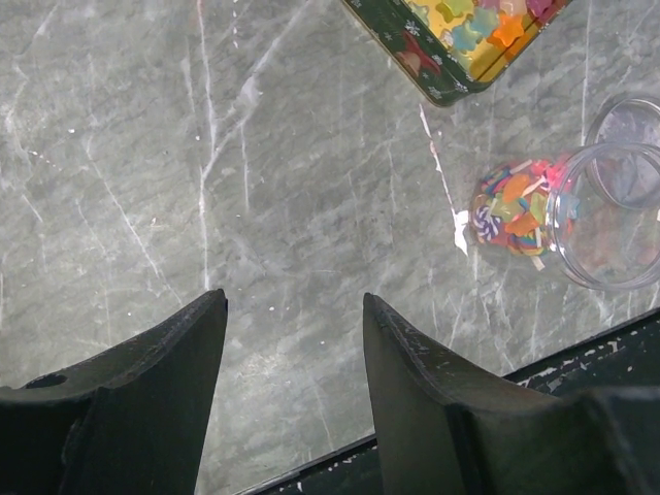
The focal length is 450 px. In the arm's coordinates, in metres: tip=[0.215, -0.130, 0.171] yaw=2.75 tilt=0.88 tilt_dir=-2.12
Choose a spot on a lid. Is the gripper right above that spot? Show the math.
Lid: at (638, 119)
Going straight down, the gripper lands at: (260, 269)
Gap right in the image ~ 0.296 m
Gap up in the image ~ 0.118 m
Image right, in the arm's axes = (cos(yaw), sin(yaw)) = (cos(2.75), sin(2.75)) = (-0.924, 0.382)
Image up, in the arm's axes = (-sin(yaw), cos(yaw)) = (-0.382, -0.924)
Move = gap right * image right + gap up * image up = 0.296 * (-0.924, 0.382) + 0.118 * (-0.382, -0.924) = (-0.319, 0.004) m
Target = tip + move = (0.215, -0.130) + (-0.319, 0.004) = (-0.104, -0.126) m
Distance to move = sqrt((-0.319)**2 + 0.004**2) = 0.319 m
Lined up (within 0.02 m)? 0.319 >= 0.02, so no
